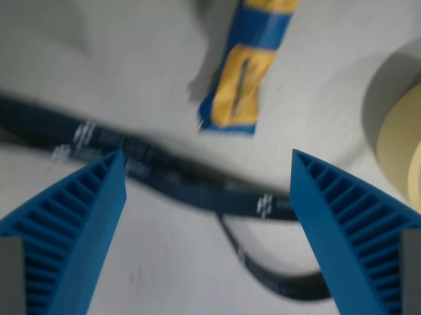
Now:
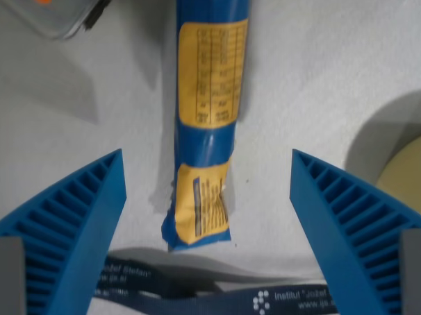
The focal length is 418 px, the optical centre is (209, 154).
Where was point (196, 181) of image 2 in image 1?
[245, 63]
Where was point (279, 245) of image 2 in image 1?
[291, 157]
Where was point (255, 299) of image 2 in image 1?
[260, 200]
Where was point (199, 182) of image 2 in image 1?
[247, 65]
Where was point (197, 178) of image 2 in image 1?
[247, 60]
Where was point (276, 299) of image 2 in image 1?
[279, 204]
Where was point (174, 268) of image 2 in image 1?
[192, 161]
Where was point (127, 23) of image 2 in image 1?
out of view
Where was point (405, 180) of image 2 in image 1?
[419, 105]
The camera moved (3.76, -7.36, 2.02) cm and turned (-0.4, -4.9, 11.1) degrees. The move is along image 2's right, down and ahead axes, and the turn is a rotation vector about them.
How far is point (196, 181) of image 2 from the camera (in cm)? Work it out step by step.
Same point in image 1: (245, 63)
Lens distortion: small
With the camera's turn undone = (245, 63) rotated by (0.4, 4.9, -11.1) degrees = (262, 50)
Shift in y = 50 - 181 = -131 px
Pixels from centre = 50 - 154 = -104 px
Depth = (focal length × move down - pixels from centre × move ahead) / shift = (418 × (-7.36) - (-104) × 2.02) / (-131) = (-3076.48 - (-210.08)) / (-131) = -2866.4 / (-131) = 21.9 cm
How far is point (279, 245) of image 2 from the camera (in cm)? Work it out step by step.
Same point in image 1: (291, 157)
Lens distortion: small
With the camera's turn undone = (291, 157) rotated by (0.4, 4.9, -11.1) degrees = (327, 134)
Shift in y = 134 - 245 = -111 px
Pixels from centre = 134 - 154 = -20 px
Depth = (focal length × move down - pixels from centre × move ahead) / shift = (418 × (-7.36) - (-20) × 2.02) / (-111) = (-3076.48 - (-40.4)) / (-111) = -3036.08 / (-111) = 27.4 cm
